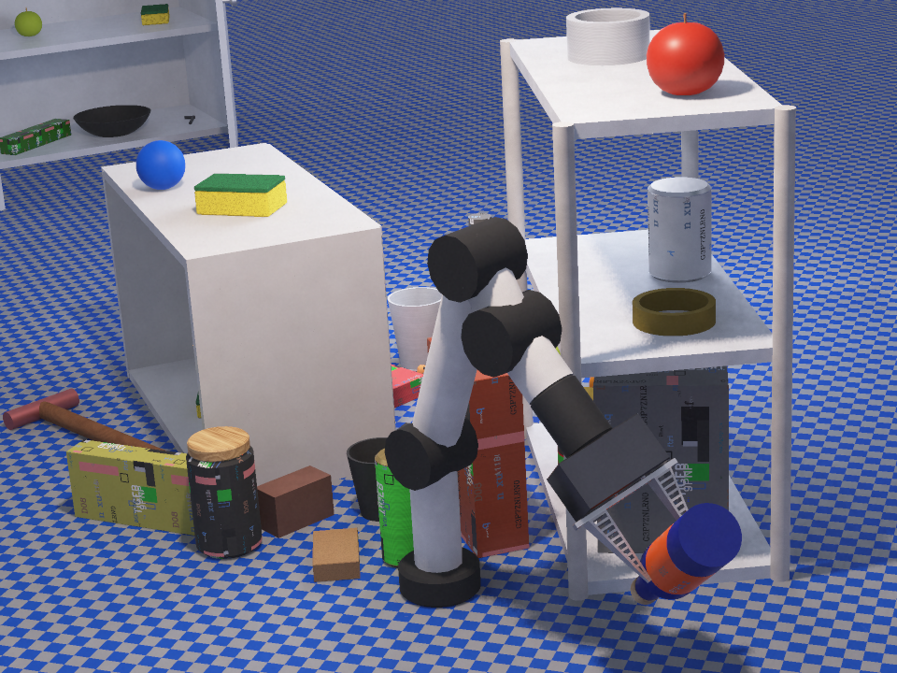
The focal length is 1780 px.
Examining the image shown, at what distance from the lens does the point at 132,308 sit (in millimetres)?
2626

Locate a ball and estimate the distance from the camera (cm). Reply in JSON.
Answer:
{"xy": [160, 164], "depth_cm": 238.4}

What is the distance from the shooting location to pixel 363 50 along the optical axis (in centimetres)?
492.0

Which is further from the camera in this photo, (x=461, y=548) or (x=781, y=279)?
(x=461, y=548)

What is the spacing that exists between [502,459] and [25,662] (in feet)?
1.857

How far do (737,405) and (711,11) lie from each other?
2.960 m

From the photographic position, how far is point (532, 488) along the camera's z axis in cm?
222.7

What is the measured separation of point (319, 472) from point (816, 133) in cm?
197.3

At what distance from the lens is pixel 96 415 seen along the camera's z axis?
253.2 cm

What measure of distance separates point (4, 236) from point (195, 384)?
984mm

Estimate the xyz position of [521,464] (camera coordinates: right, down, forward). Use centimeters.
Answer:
(8.4, 14.6, 203.6)

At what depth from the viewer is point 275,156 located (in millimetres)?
2563

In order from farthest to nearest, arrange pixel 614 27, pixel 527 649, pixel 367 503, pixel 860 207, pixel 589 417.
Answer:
pixel 860 207
pixel 367 503
pixel 614 27
pixel 527 649
pixel 589 417

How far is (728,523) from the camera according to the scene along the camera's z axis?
1.633 metres

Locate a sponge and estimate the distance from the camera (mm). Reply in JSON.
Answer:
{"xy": [240, 194], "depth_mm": 2270}

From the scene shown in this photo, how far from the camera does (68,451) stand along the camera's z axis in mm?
2189

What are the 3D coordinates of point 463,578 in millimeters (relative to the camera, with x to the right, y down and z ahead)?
(17, 264, 1949)

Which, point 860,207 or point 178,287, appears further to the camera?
point 860,207

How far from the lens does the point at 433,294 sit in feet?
8.698
